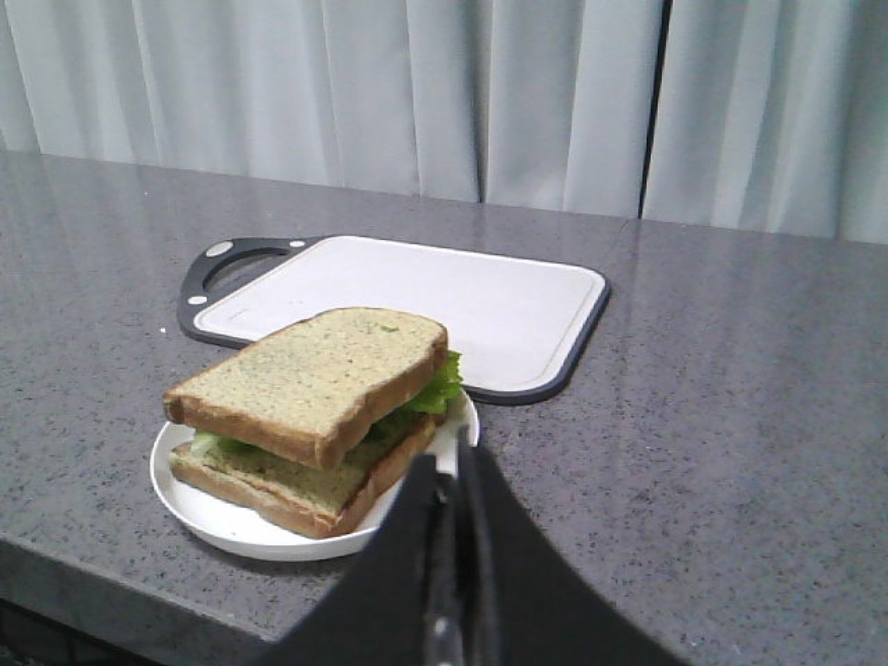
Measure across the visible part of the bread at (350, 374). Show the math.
Actual span ≈ 13.7 cm
Endpoints: (234, 438), (442, 325)
Apparent span = sqrt((442 - 234)^2 + (438 - 325)^2) = 237 px
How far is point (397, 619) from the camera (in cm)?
6.8
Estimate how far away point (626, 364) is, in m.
0.498
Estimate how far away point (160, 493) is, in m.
0.347
